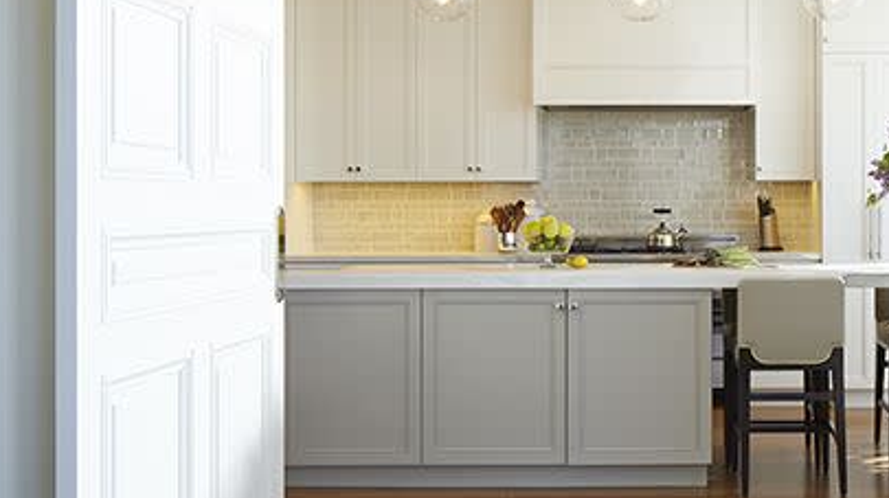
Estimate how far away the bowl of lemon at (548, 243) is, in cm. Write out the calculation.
Opposite edges: (521, 234), (575, 235)
Real size: about 23.3 cm
Size in the image = sqrt((575 - 521)^2 + (235 - 234)^2) = 54 px
Focal length: about 1160 px
Depth = focal length * real size / size in the image = 1160 * 23.3 / 54 = 500.5 cm
